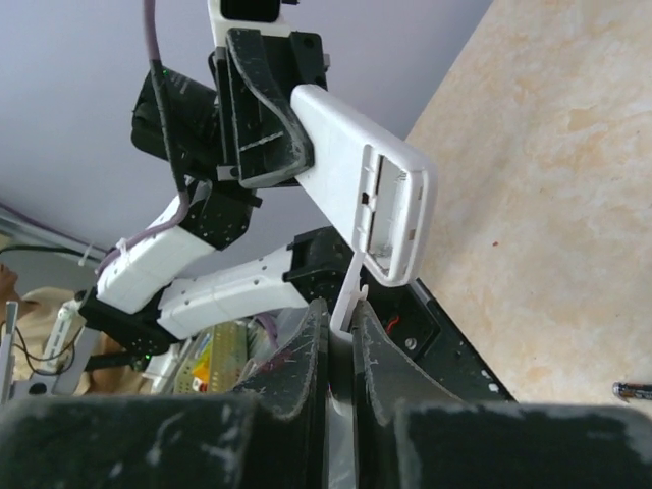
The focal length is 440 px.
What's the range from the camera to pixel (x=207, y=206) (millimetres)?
Approximately 405 mm.
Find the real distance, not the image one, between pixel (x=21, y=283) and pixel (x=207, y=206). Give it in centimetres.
Roughly 53.9 cm in a straight line.
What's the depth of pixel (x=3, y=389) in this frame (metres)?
About 0.525 m.
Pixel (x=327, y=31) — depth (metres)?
The camera is 0.693 m from pixel (x=327, y=31).
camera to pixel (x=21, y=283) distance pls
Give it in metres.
0.758 m, roughly.
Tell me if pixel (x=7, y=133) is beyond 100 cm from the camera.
No.
